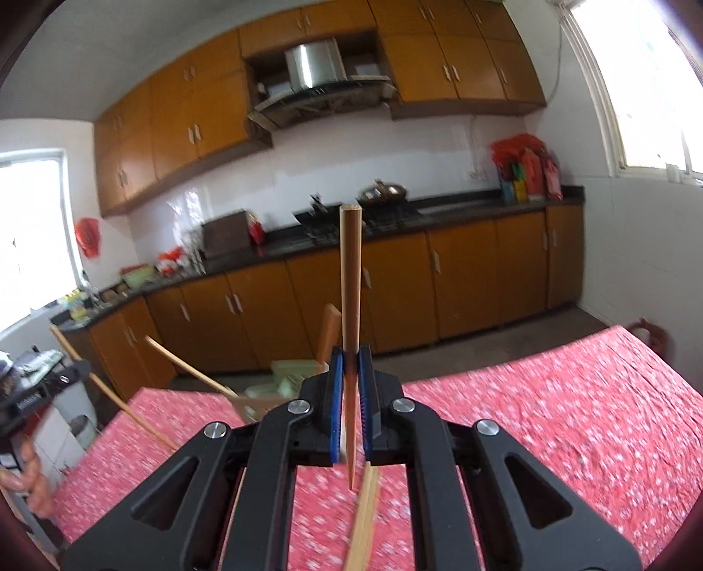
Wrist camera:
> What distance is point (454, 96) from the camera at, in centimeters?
128 centimeters
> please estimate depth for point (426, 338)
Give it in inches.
61 inches
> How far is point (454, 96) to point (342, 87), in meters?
0.68 meters
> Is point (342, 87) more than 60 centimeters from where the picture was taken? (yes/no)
Yes
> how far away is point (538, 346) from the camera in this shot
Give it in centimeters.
128 centimeters
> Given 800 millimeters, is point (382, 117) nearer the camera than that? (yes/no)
No
